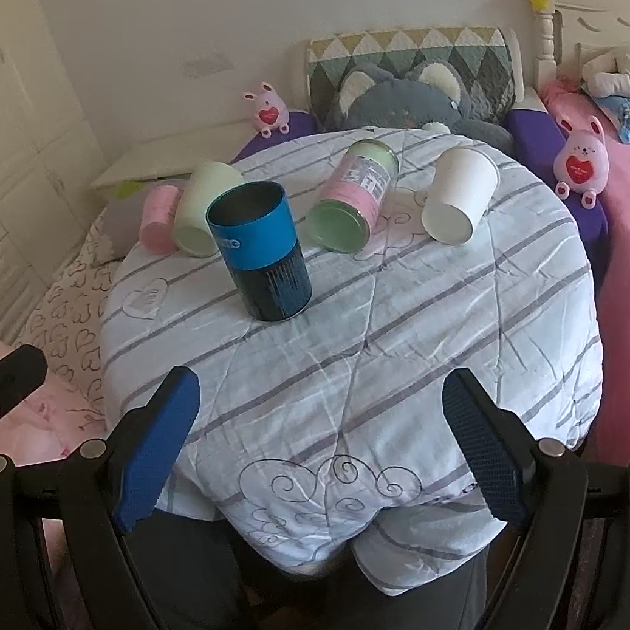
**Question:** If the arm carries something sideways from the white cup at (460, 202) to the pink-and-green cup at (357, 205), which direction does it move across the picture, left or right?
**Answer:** left

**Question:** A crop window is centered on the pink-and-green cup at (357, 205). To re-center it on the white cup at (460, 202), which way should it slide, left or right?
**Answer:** right

